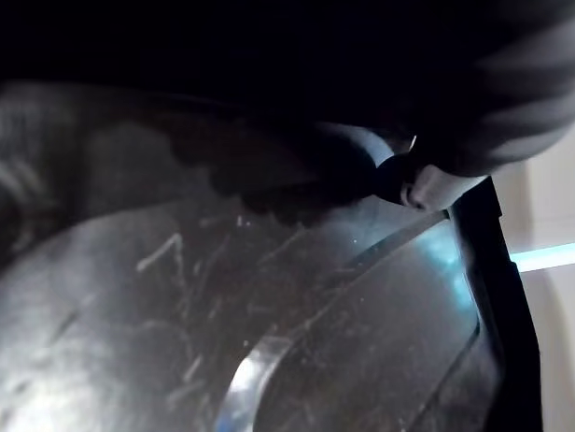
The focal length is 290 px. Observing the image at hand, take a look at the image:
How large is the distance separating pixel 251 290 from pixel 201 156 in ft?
0.157

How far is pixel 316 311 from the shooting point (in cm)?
11.3

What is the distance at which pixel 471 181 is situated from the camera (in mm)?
71

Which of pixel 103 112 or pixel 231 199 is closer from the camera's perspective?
pixel 103 112

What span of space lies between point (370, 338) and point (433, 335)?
4.8 cm

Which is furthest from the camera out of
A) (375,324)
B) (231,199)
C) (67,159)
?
(375,324)

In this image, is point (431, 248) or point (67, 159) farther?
point (431, 248)

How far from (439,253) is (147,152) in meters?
0.141

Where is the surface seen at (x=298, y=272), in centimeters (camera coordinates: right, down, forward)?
(0.4, 2.2, 11.0)

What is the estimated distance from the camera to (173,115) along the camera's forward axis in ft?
0.252

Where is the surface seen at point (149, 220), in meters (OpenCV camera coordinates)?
(-0.037, 0.001, 0.081)

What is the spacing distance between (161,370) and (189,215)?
45 millimetres

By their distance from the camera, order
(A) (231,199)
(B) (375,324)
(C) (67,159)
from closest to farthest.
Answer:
(C) (67,159)
(A) (231,199)
(B) (375,324)

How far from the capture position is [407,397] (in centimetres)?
13.3

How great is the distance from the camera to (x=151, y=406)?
2.78 inches

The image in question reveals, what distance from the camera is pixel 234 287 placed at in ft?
0.322

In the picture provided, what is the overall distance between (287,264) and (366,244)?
36 millimetres

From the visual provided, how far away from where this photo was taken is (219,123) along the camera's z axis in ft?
0.276

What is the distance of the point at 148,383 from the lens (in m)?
0.079

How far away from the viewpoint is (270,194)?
99 millimetres

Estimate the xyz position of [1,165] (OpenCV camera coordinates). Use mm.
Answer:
(-47, -8, 50)

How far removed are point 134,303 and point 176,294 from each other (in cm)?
1.2
